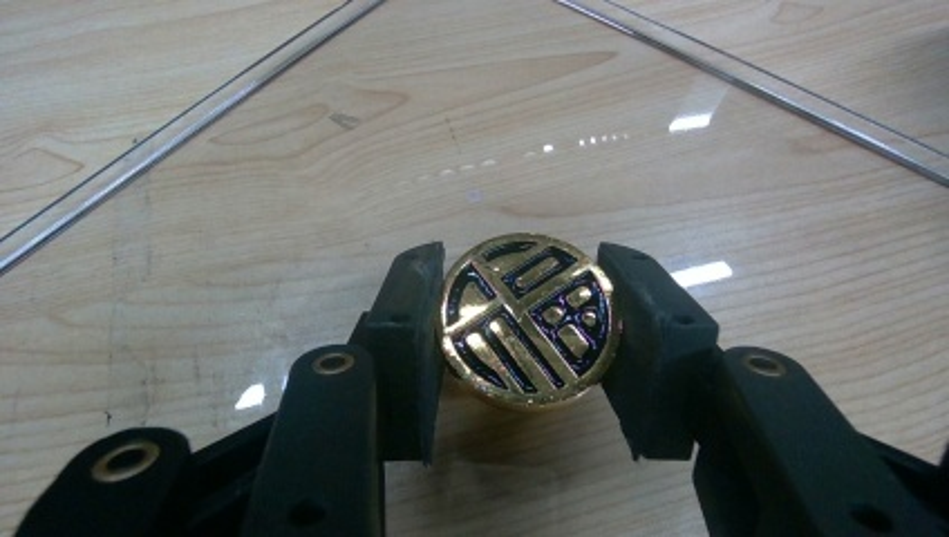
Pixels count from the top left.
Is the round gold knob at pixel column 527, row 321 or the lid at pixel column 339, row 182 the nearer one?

Between the round gold knob at pixel column 527, row 321 and the lid at pixel column 339, row 182, the lens is nearest to the round gold knob.

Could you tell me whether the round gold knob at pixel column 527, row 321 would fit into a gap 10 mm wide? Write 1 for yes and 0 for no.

0

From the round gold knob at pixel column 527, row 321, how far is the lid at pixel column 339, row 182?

The estimated distance from the lid at pixel column 339, row 182 to the round gold knob at pixel column 527, row 321 is 3.5 in.

